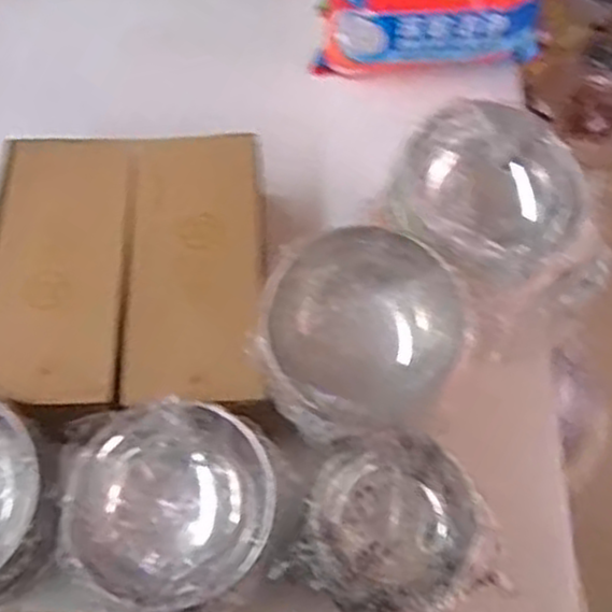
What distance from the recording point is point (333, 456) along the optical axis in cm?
65.0

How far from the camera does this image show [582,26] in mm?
1193

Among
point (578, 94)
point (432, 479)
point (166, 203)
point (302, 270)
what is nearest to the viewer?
point (432, 479)

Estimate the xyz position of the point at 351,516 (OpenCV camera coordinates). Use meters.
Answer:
(0.034, 0.158, 0.645)

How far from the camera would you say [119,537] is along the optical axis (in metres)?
0.66

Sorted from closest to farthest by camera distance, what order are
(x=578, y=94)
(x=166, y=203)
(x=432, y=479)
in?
(x=432, y=479) → (x=166, y=203) → (x=578, y=94)

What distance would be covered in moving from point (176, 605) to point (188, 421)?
13.3cm

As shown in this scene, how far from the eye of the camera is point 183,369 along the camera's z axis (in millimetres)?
732

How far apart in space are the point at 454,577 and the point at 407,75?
0.64 metres

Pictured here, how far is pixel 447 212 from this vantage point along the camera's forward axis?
75.2 centimetres

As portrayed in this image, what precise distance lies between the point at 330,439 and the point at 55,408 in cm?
22.9

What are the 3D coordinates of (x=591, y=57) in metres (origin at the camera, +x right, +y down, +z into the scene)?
(0.412, -0.358, 1.159)

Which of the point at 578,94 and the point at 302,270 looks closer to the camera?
the point at 302,270

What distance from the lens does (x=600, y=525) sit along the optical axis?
1531 mm

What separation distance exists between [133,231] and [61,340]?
118 millimetres

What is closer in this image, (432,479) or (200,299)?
(432,479)

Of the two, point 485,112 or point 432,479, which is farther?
point 485,112

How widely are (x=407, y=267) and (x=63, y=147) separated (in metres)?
0.36

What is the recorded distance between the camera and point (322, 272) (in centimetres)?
71.2

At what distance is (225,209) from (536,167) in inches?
11.54

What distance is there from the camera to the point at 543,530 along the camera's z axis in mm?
836

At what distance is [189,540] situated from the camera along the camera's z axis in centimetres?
65.6

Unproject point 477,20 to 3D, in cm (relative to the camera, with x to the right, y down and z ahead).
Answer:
(19.7, -32.8, 92.2)
